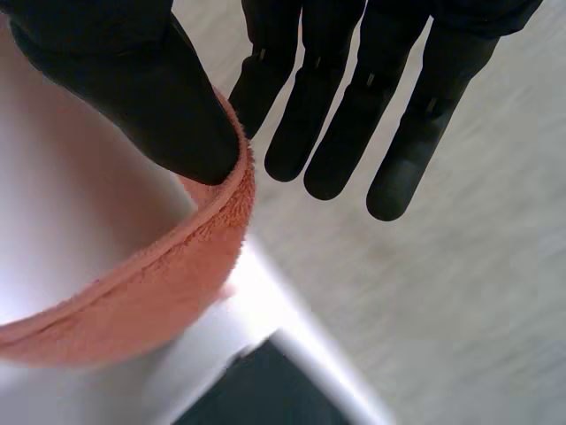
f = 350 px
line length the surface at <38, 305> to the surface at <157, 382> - 0.104 metres.
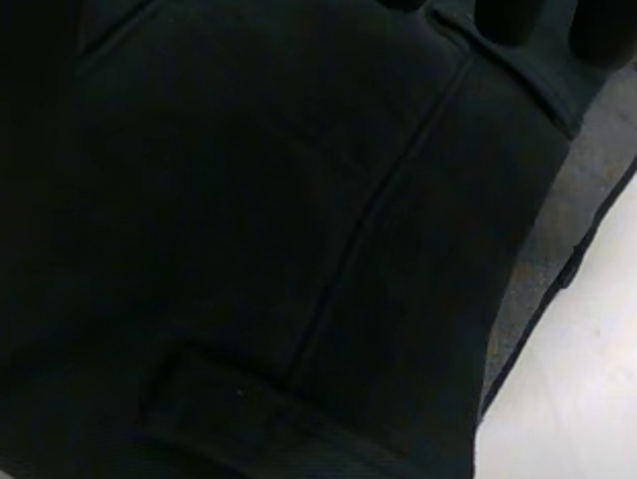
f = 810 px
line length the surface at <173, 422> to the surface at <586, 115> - 0.160 metres.
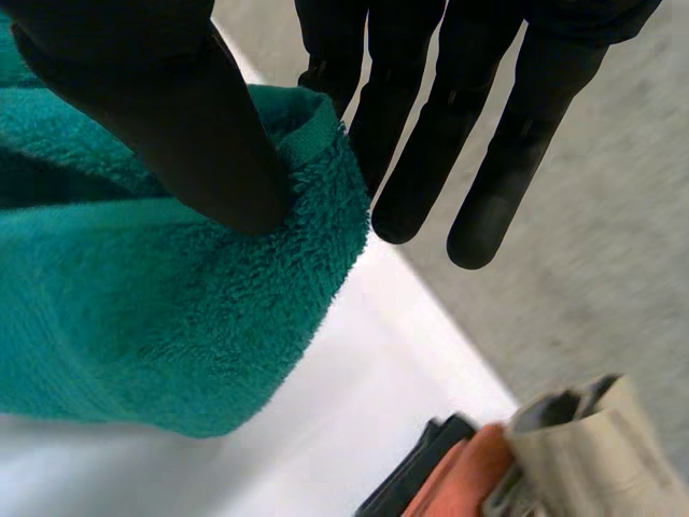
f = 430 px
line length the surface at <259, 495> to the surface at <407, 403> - 0.219 metres.
